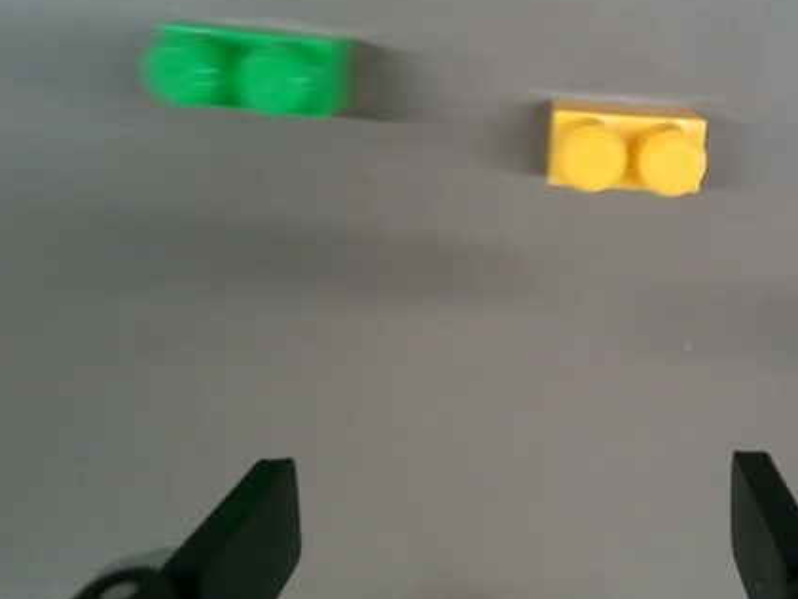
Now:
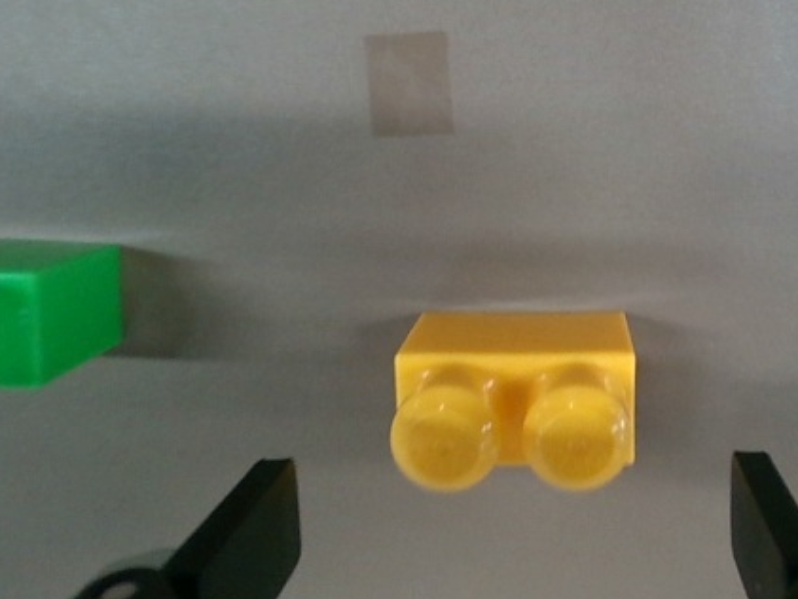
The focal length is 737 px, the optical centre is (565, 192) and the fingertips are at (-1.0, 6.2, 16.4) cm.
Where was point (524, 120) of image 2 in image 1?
out of view
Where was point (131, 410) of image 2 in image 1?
[350, 153]
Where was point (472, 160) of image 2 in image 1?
out of view
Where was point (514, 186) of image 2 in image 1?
[625, 14]
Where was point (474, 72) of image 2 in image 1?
out of view
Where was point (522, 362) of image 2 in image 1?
[632, 122]
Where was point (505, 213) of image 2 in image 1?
[618, 32]
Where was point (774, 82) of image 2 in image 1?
out of view
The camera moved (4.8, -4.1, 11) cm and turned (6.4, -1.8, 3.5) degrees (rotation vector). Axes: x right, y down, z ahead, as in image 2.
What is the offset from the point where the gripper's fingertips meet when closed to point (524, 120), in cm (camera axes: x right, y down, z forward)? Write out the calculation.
In image 1: out of view, so can't triangulate
Depth by eye ≈ 21.4 cm
Right of the camera = (x − centre x) × depth / focal length = (524 − 565) × 21.4 / 737 = -1.2 cm
Down from the camera = (y − centre y) × depth / focal length = (120 − 192) × 21.4 / 737 = -2.1 cm
From the fingertips = (right, down, depth) − fingertips = (-1.2, -2.1, 21.4) − (-1.0, 6.2, 16.4) = (-0.2, -8.3, 5.0) cm
Would the fingertips close on that exact spot? no
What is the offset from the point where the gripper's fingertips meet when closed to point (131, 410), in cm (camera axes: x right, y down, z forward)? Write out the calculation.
In image 1: (350, 153)
Lens distortion: small
With the camera's turn undone = (350, 153) rotated by (-6.4, 1.8, -3.5) degrees = (375, 248)
Disparity in x = 375 − 131 = 244 px
Pixels from centre = 375 − 565 = -190 px
Depth = (focal length × move right − pixels from centre × move ahead) / disparity = (737 × 4.8 − (-190) × 11) / 244 = (3537.6 − (-2090)) / 244 = 5627.6 / 244 = 23.1 cm
Right of the camera = (x − centre x) × depth / focal length = (131 − 565) × 23.1 / 737 = -13.6 cm
Down from the camera = (y − centre y) × depth / focal length = (410 − 192) × 23.1 / 737 = 6.8 cm
From the fingertips = (right, down, depth) − fingertips = (-13.6, 6.8, 23.1) − (-1.0, 6.2, 16.4) = (-12.6, 0.6, 6.7) cm
Would the fingertips close on that exact spot? no
